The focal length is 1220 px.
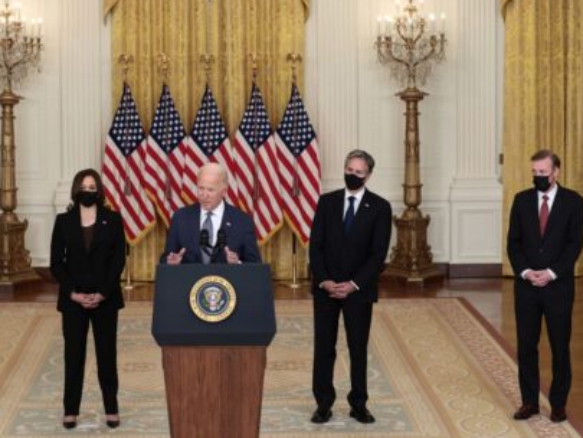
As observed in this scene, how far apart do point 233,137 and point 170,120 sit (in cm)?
75

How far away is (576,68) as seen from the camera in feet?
45.6

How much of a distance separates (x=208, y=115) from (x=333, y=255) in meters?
6.25

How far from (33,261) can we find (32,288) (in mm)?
748

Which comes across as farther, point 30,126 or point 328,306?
point 30,126

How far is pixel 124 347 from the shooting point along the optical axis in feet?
32.7

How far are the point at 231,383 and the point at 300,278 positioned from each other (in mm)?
8086

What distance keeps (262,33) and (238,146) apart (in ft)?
4.34

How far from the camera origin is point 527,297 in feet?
24.6

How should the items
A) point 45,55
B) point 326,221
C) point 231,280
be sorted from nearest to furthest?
point 231,280
point 326,221
point 45,55

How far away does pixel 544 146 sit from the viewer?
14.0 metres

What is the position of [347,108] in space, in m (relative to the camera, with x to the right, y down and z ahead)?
(0.64, -1.25, 13.87)

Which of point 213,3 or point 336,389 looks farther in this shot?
point 213,3

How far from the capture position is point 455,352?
9.71 metres

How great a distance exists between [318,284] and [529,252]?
130cm

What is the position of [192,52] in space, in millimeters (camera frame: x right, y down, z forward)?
(-1122, -1878, 13715)

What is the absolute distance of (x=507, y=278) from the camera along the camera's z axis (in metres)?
13.8

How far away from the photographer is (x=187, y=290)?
5691 mm

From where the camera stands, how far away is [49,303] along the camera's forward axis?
12.1 meters

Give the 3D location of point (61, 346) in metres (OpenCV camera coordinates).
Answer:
(-1.90, 1.05, 9.97)

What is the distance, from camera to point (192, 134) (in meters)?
13.4

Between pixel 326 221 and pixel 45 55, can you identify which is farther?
pixel 45 55

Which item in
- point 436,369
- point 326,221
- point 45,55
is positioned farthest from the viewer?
point 45,55
